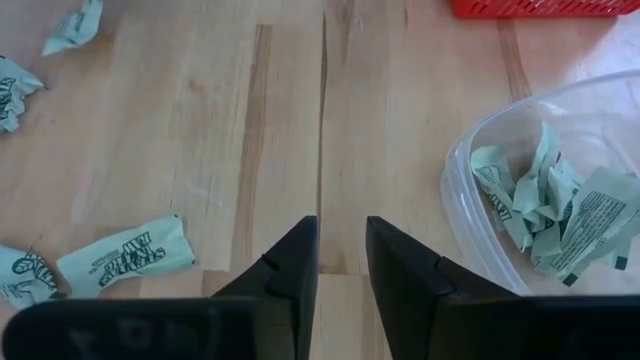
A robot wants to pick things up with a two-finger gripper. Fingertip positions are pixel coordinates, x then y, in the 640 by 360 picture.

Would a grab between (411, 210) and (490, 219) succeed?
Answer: Yes

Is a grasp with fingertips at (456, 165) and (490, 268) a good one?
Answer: No

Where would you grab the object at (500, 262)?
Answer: [[439, 130], [477, 303]]

